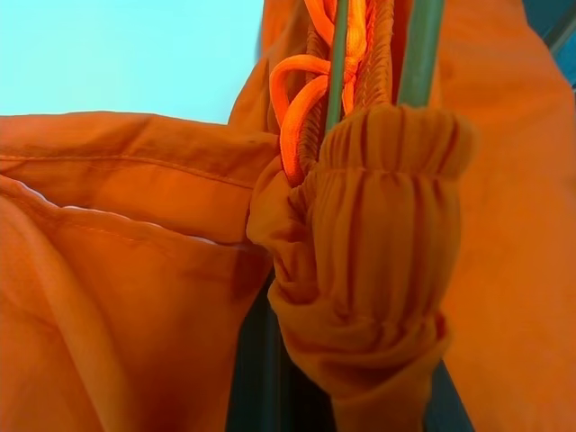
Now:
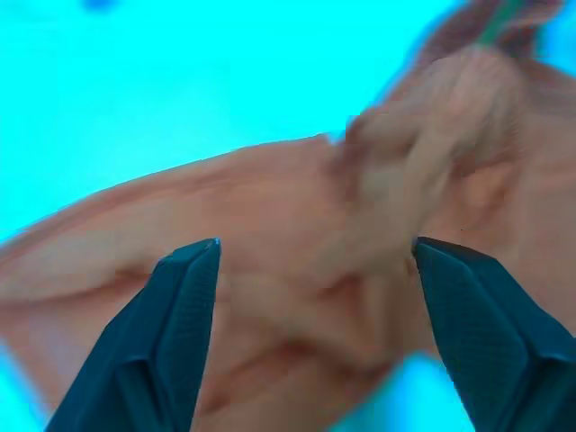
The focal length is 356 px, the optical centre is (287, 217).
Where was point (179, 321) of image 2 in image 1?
on the gripper
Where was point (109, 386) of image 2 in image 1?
on the gripper
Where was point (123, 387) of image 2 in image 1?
on the gripper
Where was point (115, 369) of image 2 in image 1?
on the gripper
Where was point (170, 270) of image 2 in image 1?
on the gripper
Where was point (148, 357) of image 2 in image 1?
on the gripper
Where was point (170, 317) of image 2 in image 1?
on the gripper
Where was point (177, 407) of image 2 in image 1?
on the gripper
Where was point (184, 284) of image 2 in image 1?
on the gripper
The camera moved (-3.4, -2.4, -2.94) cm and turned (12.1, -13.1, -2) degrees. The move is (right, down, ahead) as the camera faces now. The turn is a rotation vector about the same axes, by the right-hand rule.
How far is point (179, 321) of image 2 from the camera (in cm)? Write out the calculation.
In image 1: it moves with the camera, so can't triangulate
Estimated depth ≈ 6.9 cm
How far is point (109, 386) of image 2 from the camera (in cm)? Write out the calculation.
In image 1: it moves with the camera, so can't triangulate
Estimated depth ≈ 5.5 cm
